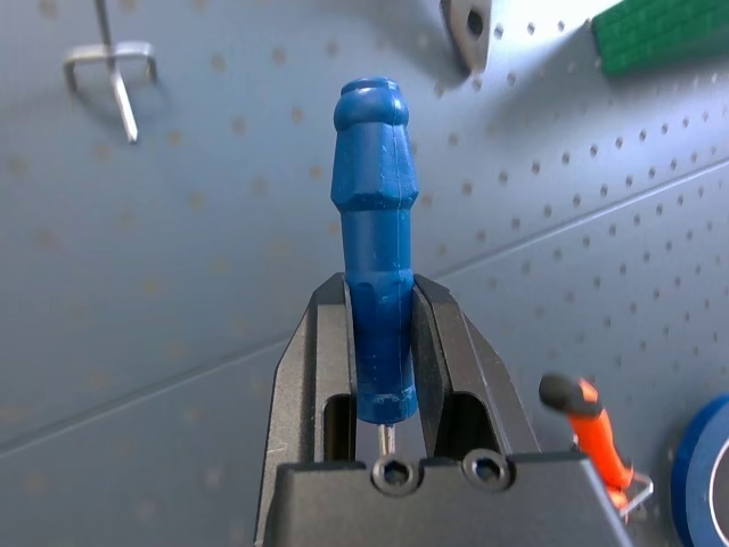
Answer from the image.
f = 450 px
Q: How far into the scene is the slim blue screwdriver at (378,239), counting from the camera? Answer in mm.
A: 116
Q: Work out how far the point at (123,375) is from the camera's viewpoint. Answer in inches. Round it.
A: 8
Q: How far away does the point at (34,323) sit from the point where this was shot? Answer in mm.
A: 181
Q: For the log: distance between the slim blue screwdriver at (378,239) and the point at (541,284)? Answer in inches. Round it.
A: 7
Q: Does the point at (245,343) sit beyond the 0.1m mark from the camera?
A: Yes
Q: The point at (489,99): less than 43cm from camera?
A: Yes
